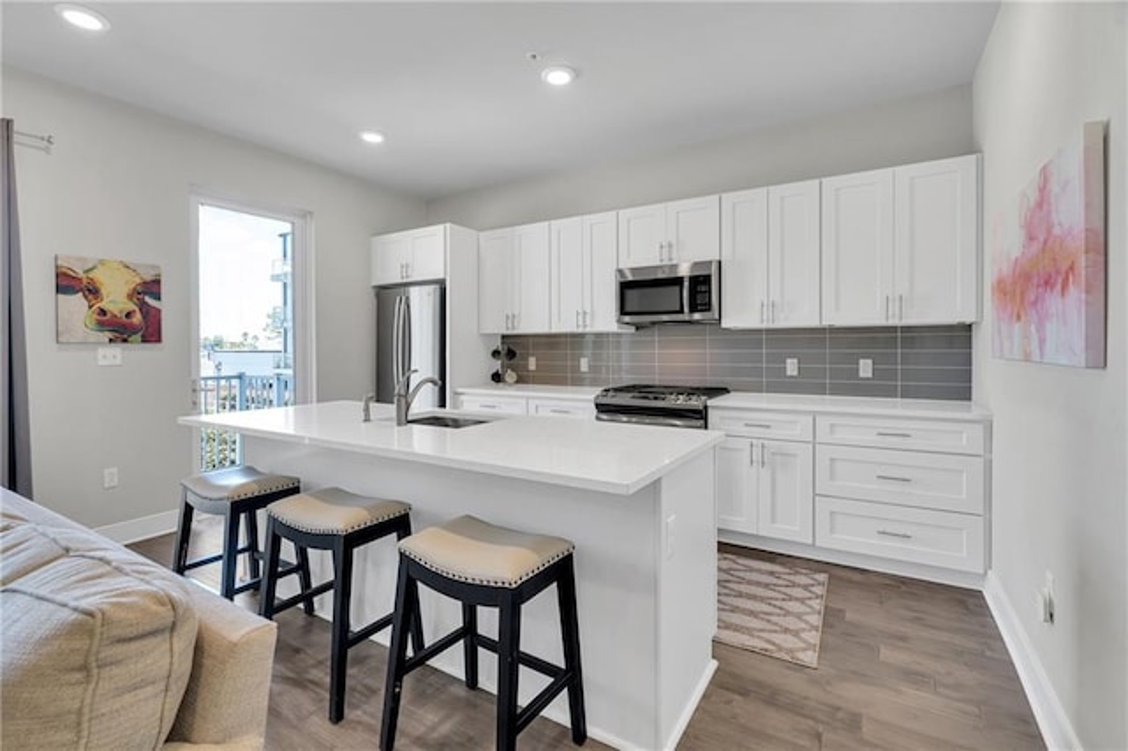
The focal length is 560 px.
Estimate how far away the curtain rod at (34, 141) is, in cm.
307.6
